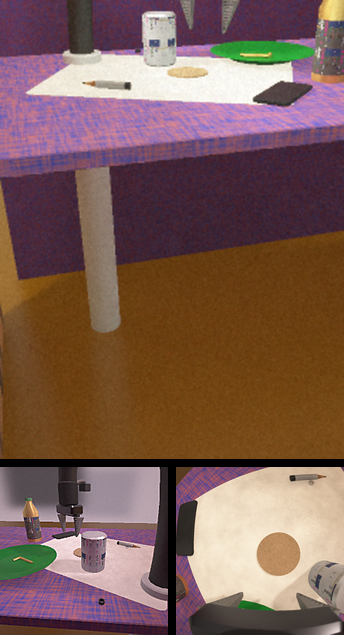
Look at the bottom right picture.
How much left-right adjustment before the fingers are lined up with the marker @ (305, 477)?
7.9cm right
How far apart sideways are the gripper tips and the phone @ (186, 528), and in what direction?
21.5cm left
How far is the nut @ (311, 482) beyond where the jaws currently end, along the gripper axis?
7.8cm
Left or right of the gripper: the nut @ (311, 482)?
Right
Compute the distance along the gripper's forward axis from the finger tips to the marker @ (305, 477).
6.6cm
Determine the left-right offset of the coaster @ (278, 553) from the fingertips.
1.6cm right
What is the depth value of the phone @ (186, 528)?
20.1cm
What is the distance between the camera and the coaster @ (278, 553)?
21.6cm
